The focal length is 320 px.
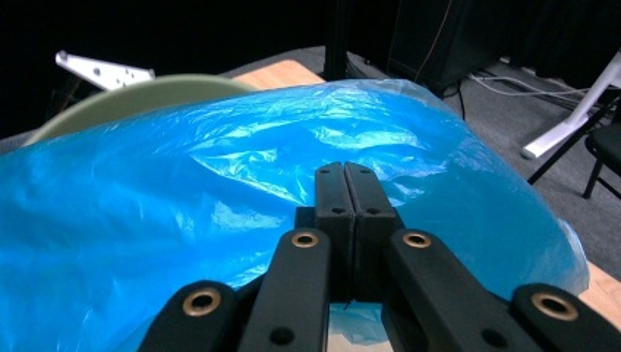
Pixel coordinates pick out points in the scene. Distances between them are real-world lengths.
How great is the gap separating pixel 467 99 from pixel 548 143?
0.451 m

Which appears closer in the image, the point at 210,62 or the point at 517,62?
the point at 210,62

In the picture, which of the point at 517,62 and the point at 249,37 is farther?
the point at 517,62

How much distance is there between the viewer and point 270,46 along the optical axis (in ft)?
4.803

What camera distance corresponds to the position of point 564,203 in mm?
1231

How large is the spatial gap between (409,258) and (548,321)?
0.079 ft

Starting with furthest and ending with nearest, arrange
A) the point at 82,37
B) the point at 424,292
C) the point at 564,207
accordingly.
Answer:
1. the point at 564,207
2. the point at 82,37
3. the point at 424,292

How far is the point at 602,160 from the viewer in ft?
2.734

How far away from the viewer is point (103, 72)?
0.335 m

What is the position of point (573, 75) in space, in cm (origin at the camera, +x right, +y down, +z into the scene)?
(143.4, -54.4, 172.0)

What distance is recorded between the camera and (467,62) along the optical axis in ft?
5.452

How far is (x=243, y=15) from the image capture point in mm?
1293

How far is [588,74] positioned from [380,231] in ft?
7.293

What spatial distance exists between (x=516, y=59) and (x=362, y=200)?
7.541 feet

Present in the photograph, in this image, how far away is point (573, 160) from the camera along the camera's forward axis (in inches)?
54.95

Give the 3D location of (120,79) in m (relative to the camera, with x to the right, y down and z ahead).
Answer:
(-0.209, -0.105, 0.349)

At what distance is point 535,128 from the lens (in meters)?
1.547

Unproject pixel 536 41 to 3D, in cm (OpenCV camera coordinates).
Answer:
(127.6, -75.2, 177.7)

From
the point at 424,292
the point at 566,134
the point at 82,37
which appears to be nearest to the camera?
the point at 424,292

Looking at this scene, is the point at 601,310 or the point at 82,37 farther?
the point at 82,37

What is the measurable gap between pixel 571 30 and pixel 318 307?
2.209 metres

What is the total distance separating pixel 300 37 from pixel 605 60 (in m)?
1.536

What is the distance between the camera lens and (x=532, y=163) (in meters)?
1.376
